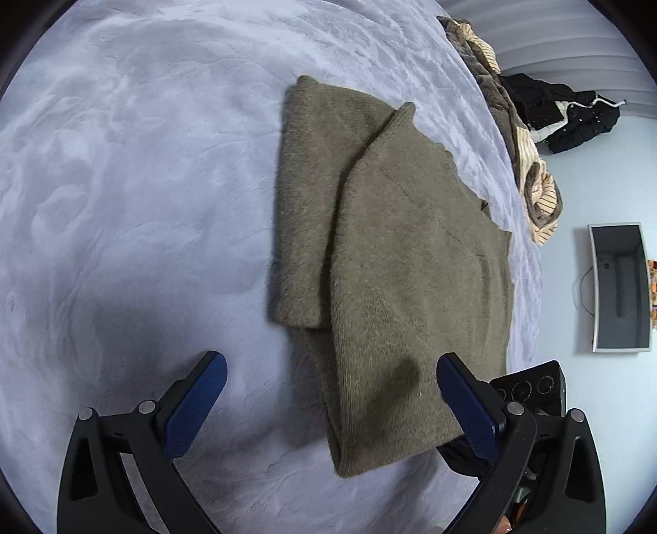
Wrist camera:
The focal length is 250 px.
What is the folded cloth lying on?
A soft, pale lavender cover
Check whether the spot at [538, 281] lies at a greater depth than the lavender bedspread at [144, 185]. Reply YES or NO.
YES
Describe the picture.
A gripper with dark blue pads is over a folded olive-brown cloth on a pale lavender cover, with other clothes and a white-framed screen or box-like object farther back.
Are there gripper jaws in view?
Yes, two black gripper jaws with dark blue pads are in view.
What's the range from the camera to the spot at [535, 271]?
The spot at [535, 271] is at a depth of 524 mm.
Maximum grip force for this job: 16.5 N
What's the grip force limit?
16.5 N
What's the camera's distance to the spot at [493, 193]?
From the lens, the spot at [493, 193] is about 337 mm away.
